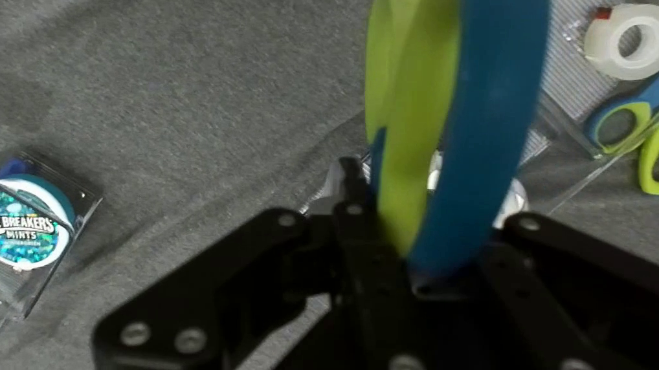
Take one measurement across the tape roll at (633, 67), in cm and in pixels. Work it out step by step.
Physical size: about 5.4 cm
Edges: (631, 4), (631, 79)
Apparent size = 79 - 4 = 75 px
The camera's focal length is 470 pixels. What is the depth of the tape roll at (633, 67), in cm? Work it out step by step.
Depth = focal length * physical size / apparent size = 470 * 5.4 / 75 = 33.8 cm
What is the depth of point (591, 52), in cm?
35.0
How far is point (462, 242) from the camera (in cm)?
9.0
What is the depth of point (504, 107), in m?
0.072
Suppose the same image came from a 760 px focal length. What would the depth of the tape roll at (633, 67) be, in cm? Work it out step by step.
Depth = focal length * physical size / apparent size = 760 * 5.4 / 75 = 54.7 cm
